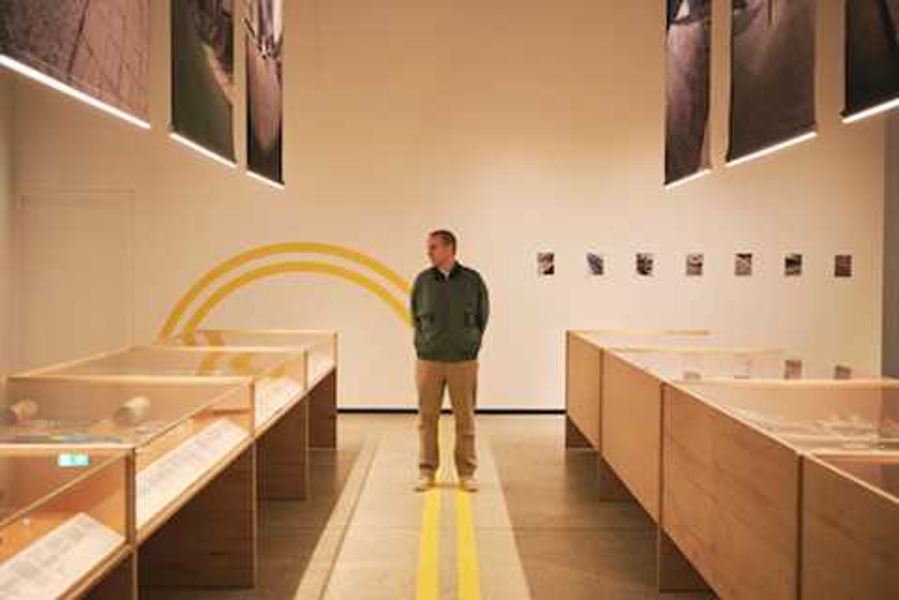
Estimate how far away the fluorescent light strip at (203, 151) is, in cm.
428.5
